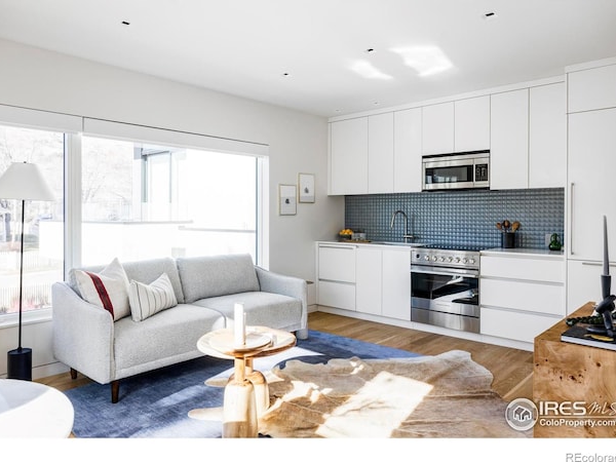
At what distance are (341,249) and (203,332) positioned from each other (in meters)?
2.43

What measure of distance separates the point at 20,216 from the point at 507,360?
407 cm

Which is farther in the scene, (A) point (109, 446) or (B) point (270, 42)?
(B) point (270, 42)

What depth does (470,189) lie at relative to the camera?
462 cm

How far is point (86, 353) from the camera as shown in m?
2.95

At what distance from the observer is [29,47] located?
128 inches

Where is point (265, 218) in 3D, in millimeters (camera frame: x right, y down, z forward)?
(-492, -148, 5108)

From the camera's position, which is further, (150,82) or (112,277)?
(150,82)

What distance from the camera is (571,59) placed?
3.59m

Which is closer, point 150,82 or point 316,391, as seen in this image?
point 316,391

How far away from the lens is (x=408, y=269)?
484 centimetres

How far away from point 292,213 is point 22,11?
10.7ft

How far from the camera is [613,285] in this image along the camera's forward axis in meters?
3.53

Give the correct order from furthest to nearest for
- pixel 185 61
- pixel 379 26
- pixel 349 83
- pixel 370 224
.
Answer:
pixel 370 224 → pixel 349 83 → pixel 185 61 → pixel 379 26

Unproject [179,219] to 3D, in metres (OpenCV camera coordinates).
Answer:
(-1.29, -0.12, 4.41)

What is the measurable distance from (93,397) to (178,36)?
2535 millimetres

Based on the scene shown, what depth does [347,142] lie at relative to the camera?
5623 millimetres

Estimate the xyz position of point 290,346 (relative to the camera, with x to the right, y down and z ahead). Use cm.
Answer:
(-11, 68, 260)

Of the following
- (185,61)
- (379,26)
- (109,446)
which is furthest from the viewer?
(185,61)

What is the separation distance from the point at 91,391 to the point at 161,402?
574mm

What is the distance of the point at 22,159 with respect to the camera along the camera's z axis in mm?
3338

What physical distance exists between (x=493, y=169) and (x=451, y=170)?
437mm

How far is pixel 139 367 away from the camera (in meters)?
3.00
